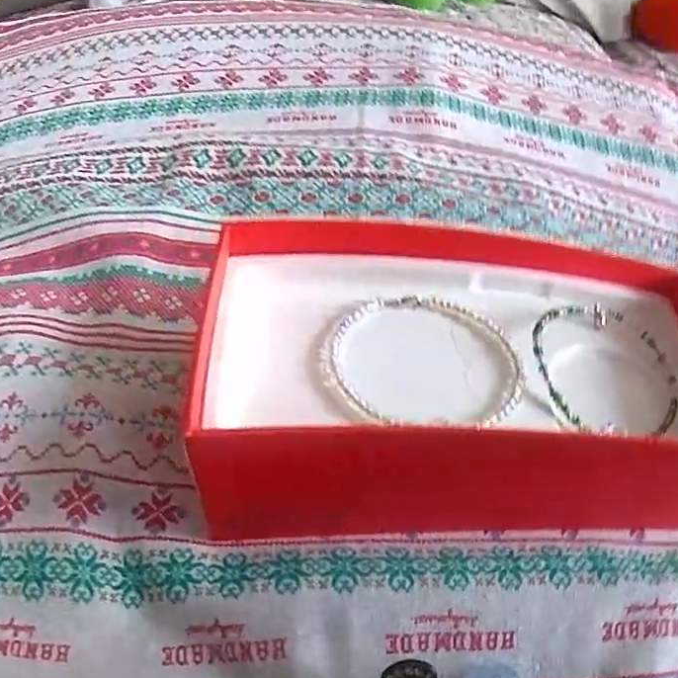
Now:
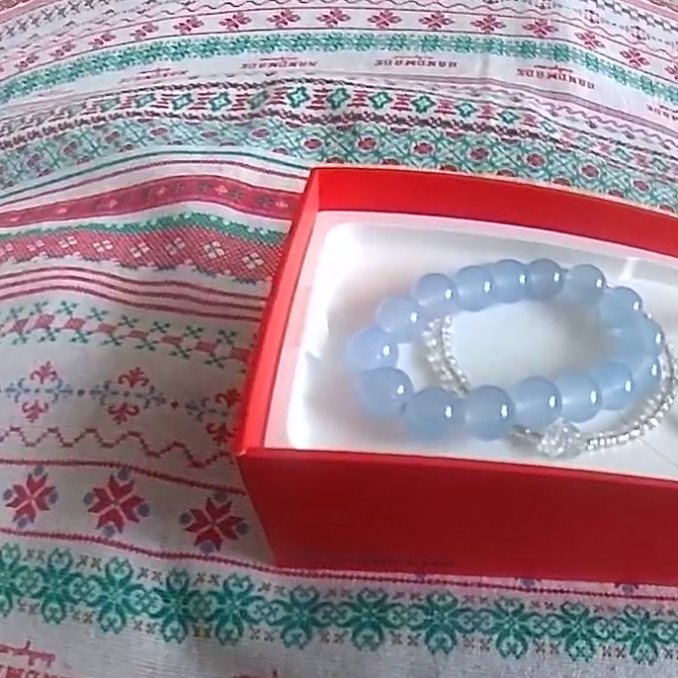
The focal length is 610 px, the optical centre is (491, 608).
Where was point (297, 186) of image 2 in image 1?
[207, 237]
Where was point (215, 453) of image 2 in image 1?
[156, 457]
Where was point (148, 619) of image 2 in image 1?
[111, 590]
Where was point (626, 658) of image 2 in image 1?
[495, 586]
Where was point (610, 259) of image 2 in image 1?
[467, 276]
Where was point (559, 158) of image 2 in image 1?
[423, 195]
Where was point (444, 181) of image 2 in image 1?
[327, 225]
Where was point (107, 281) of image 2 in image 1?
[55, 325]
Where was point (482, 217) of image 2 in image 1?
[356, 254]
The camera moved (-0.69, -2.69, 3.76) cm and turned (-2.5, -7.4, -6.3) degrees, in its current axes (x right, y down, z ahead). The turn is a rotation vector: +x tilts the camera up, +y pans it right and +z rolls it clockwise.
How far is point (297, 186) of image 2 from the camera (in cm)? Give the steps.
In image 1: (207, 237)
Lens distortion: too large to triangulate
Depth ~ 17.3 cm
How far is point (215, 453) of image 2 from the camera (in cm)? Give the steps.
In image 1: (156, 457)
Lens distortion: too large to triangulate
Depth ~ 14.9 cm
